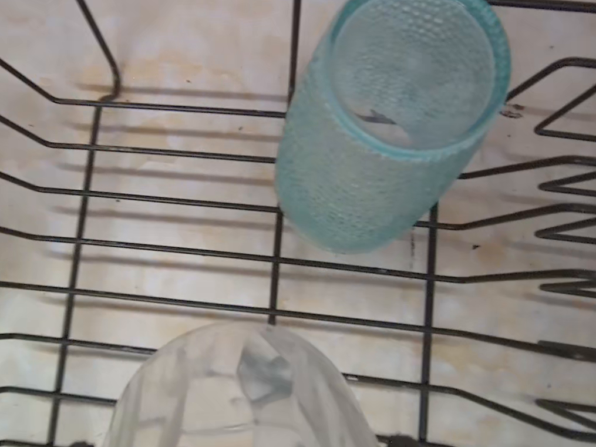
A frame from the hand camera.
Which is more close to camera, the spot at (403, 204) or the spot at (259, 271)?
the spot at (403, 204)

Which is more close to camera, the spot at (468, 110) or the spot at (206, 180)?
the spot at (468, 110)

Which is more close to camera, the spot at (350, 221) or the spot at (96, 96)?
the spot at (350, 221)

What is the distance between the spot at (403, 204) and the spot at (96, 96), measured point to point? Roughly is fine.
20 centimeters

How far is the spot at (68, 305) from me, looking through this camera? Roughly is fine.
21 centimeters

